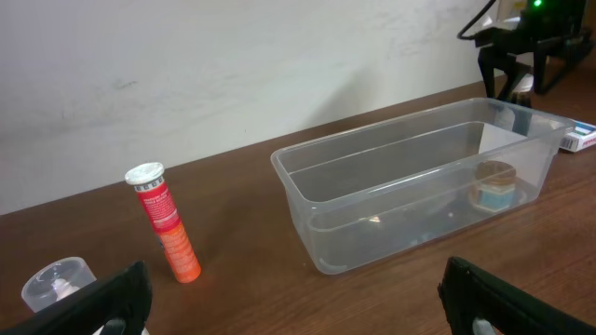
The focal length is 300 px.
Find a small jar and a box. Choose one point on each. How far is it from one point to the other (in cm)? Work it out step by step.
Small jar: pixel (494, 189), depth ≈ 33.5 cm
Box: pixel (387, 214), depth ≈ 29.4 cm
Difference in the image plane ≈ 13.3 cm
Depth difference = 33.5 − 29.4 = 4.1 cm
Total distance = √(difference in the image plane² + depth difference²) = √(13.3² + 4.1²) = 13.9 cm
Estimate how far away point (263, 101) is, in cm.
63.9
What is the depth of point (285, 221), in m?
0.405
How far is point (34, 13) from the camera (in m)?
0.454
